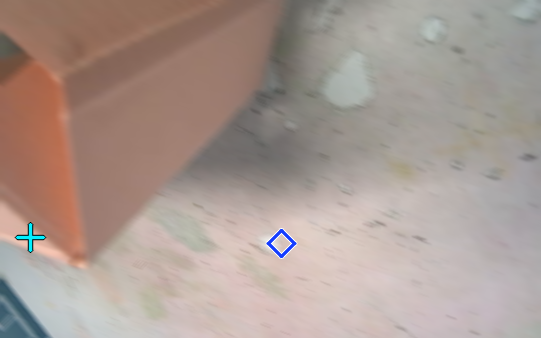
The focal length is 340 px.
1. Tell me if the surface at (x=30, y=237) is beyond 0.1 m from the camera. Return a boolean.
False
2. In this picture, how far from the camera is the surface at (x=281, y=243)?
Around 0.197 m
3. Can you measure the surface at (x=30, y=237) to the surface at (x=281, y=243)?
Around 0.143 m
